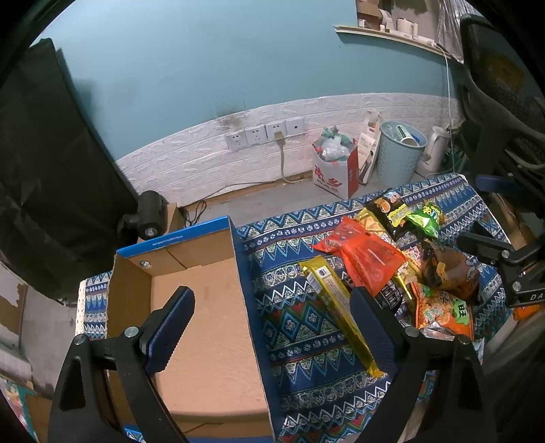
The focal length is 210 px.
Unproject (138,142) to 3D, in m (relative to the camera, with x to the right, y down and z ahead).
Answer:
(-0.543, -0.356, 0.671)

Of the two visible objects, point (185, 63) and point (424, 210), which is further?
point (185, 63)

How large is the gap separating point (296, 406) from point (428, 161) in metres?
1.270

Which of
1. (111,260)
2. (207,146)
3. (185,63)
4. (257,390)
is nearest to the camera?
(257,390)

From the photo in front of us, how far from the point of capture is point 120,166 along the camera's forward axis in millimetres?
713

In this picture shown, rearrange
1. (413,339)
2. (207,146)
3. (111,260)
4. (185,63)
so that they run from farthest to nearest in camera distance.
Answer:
(207,146), (111,260), (185,63), (413,339)

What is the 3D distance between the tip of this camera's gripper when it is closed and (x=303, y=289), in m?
0.204

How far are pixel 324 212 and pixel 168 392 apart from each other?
17.71 inches

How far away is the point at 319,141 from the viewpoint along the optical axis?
76.4 cm

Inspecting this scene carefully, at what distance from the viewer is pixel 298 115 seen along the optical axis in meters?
0.760

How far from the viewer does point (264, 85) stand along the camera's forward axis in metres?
0.638

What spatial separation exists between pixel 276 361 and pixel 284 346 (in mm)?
27

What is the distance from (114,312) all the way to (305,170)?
95.8 cm

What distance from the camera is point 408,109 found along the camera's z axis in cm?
77.0

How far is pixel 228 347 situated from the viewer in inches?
11.54

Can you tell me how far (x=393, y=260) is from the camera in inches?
11.36

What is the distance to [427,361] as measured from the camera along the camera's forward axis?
0.161 ft

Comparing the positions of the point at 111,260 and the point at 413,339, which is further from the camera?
the point at 111,260

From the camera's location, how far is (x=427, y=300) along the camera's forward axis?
22.6 centimetres

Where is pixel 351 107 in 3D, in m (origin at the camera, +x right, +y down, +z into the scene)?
(0.348, -0.534, 0.751)

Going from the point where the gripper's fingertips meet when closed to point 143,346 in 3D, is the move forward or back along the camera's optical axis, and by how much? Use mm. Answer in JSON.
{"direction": "back", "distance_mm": 70}

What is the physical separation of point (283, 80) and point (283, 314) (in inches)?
29.88

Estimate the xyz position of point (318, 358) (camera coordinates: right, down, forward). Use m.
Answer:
(0.067, 0.180, 0.251)

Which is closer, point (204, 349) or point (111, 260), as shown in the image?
point (204, 349)

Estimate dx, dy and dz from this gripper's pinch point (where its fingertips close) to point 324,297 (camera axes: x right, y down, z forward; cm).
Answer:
(8.0, 6.6, 16.7)

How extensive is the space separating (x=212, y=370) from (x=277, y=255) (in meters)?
0.228

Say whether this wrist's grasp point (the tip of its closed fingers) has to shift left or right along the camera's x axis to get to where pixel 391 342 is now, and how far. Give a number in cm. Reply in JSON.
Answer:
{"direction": "right", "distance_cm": 4.7}
